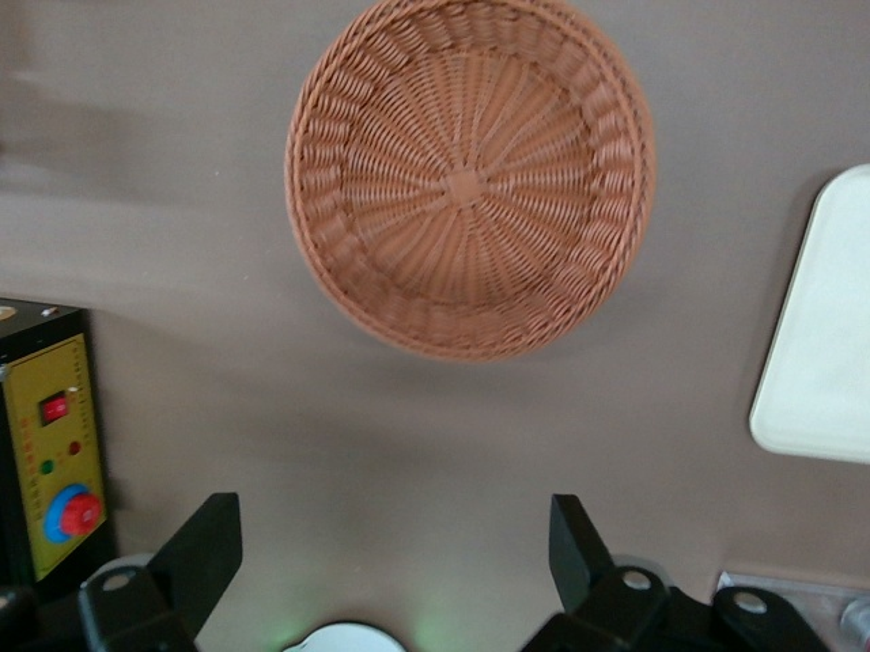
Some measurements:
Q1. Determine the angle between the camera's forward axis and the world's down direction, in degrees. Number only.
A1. 18

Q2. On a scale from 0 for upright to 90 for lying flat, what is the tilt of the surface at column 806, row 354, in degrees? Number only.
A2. 90

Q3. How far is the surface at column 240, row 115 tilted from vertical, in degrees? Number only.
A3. 90

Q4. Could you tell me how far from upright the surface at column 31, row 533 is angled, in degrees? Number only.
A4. 3

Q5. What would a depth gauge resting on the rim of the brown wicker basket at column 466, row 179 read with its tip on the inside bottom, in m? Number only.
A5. 0.046

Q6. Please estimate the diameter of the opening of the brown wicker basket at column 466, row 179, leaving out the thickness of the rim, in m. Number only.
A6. 0.274

